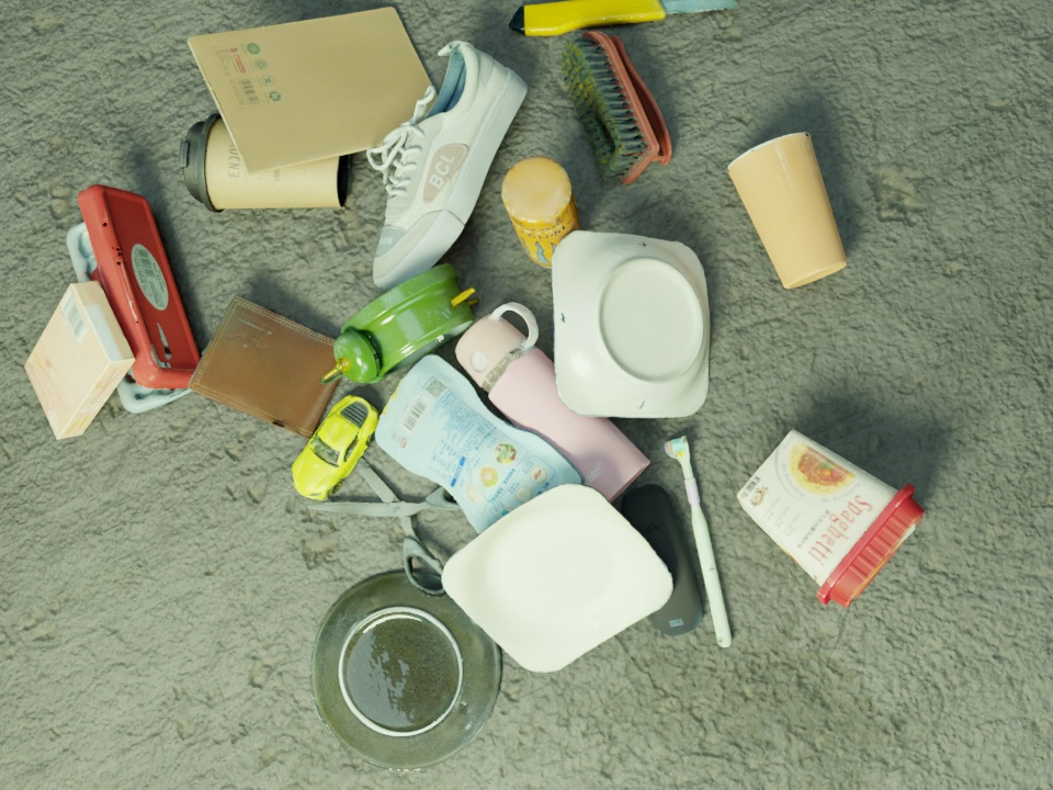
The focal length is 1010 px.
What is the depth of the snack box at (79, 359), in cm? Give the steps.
Opposite edges: (93, 281), (58, 439)
Physical size ≈ 15.0 cm
Size in pixels = √((93 - 58)² + (439 - 281)²) = 162 px
Distance = focal length × physical size / size in pixels = 1010 × 15.0 / 162 = 93.5 cm
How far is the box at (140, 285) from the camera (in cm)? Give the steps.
Opposite edges: (93, 185), (165, 405)
Physical size ≈ 22.0 cm
Size in pixels = √((165 - 93)² + (405 - 185)²) = 231 px
Distance = focal length × physical size / size in pixels = 1010 × 22.0 / 231 = 96.2 cm
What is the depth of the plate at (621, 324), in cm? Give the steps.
Opposite edges: (628, 233), (628, 419)
Physical size ≈ 16.1 cm
Size in pixels = 419 - 233 = 186 px
Distance = focal length × physical size / size in pixels = 1010 × 16.1 / 186 = 87.4 cm
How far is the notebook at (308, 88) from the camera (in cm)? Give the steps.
Opposite edges: (216, 107), (423, 64)
Physical size ≈ 19.8 cm
Size in pixels = √((423 - 216)² + (107 - 64)²) = 211 px
Distance = focal length × physical size / size in pixels = 1010 × 19.8 / 211 = 94.8 cm
